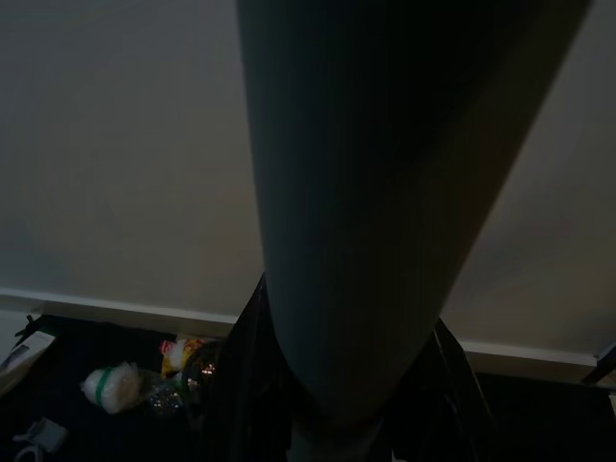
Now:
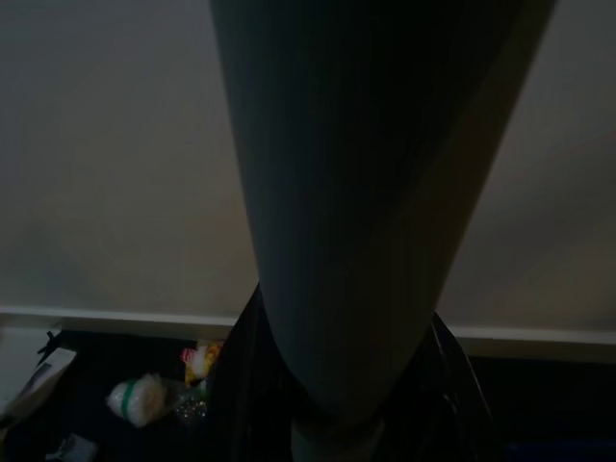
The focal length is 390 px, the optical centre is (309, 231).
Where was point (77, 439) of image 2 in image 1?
[47, 423]
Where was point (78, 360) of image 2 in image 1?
[56, 344]
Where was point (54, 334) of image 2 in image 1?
[34, 318]
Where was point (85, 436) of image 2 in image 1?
[56, 420]
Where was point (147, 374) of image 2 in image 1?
[124, 363]
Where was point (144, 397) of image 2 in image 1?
[120, 384]
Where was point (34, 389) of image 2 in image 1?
[8, 369]
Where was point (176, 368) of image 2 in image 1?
[154, 359]
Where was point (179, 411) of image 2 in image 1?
[153, 401]
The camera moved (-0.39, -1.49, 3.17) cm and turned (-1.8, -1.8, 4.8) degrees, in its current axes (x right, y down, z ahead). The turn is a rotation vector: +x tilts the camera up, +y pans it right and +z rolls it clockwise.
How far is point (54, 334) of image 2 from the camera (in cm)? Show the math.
Same point in image 1: (34, 318)
Lens distortion: small
Without the rotation = (34, 318) rotated by (1.8, 1.8, -4.8) degrees = (61, 325)
Disparity in y = 325 - 334 = -9 px, too small to triangulate
Estimated depth ~ 91.6 cm
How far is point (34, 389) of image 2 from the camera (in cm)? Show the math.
Same point in image 1: (8, 369)
Lens distortion: small
Without the rotation = (8, 369) rotated by (1.8, 1.8, -4.8) degrees = (42, 376)
Disparity in y = 376 - 389 = -13 px
Pixels from centre = 376 - 231 = 145 px
Depth = (focal length * move down - pixels from centre * move ahead) / disparity = (390 * (-1.49) - 145 * 3.17) / (-13) = (-581.1 - 459.65) / (-13) = -1040.75 / (-13) = 80.1 cm
